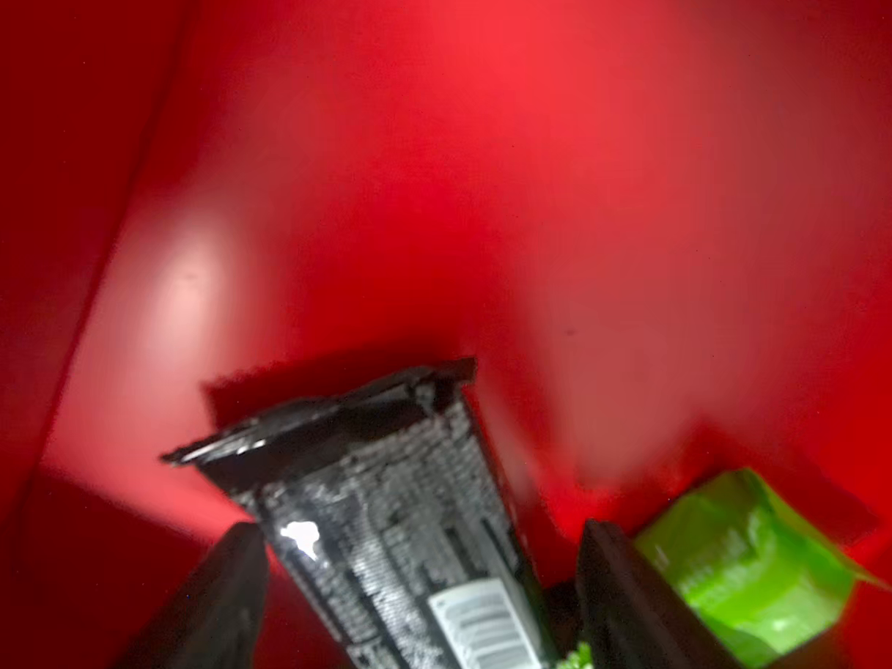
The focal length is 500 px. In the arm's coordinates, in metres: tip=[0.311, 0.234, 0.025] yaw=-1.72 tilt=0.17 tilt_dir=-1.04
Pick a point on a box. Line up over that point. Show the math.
Box: pixel (490, 61)
Spot straight below the gripper: (423, 546)
Error right in the image ≈ 0.010 m
Error up in the image ≈ 0.081 m
Image right, in the arm's axes = (cos(yaw), sin(yaw)) = (cos(-1.72), sin(-1.72)) = (-0.149, -0.989)
Image up, in the arm's axes = (-sin(yaw), cos(yaw)) = (0.989, -0.149)
Move = error right · image right + error up · image up = 0.010 · (-0.149, -0.989) + 0.081 · (0.989, -0.149) = (0.079, -0.022) m
Goal = tip + move = (0.311, 0.234) + (0.079, -0.022) = (0.390, 0.212) m
Length of the move = √(0.079² + (-0.022)²) = 0.082 m
Already lined up (within 0.02 m)? 0.082 ≥ 0.02, so no
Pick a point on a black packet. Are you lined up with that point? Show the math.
Black packet: pixel (377, 479)
Spot straight below the gripper: (423, 546)
Error right in the image ≈ -0.008 m
Error up in the image ≈ 0.021 m
Image right, in the arm's axes = (cos(yaw), sin(yaw)) = (cos(-1.72), sin(-1.72)) = (-0.149, -0.989)
Image up, in the arm's axes = (-sin(yaw), cos(yaw)) = (0.989, -0.149)
Move = error right · image right + error up · image up = -0.008 · (-0.149, -0.989) + 0.021 · (0.989, -0.149) = (0.022, 0.005) m
Goal = tip + move = (0.311, 0.234) + (0.022, 0.005) = (0.333, 0.239) m
Length of the move = √(0.022² + 0.005²) = 0.023 m
Lined up (within 0.02 m)? 0.023 ≥ 0.02, so no
